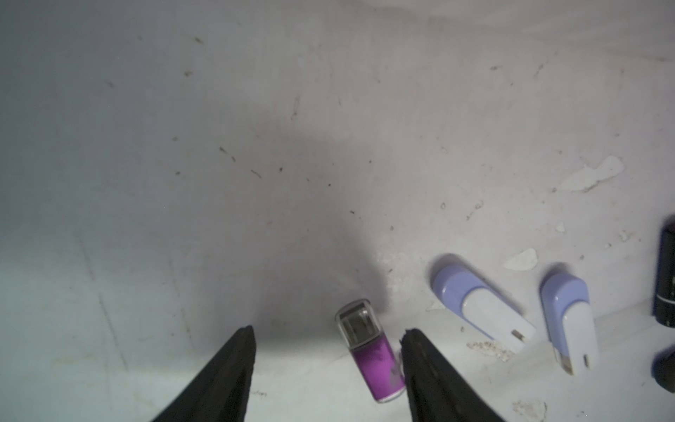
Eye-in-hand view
Give the 3D distance separating pixel (117,180) and pixel (372,337). (Unit: inches) Answer: About 4.4 inches.
From where the camera is, is pixel (117,194) the more distant one compared to pixel (372,337)? Answer: no
Where along the depth axis is pixel (518,241), counting from the camera in inches? Answer: It's roughly 4.3 inches from the lens.
Of pixel (117,180) and pixel (568,210), which one is farther from the camera? Answer: Pixel (568,210) is the farther one.
What distance separates pixel (510,297) from the camera in inches? Answer: 4.6 inches.
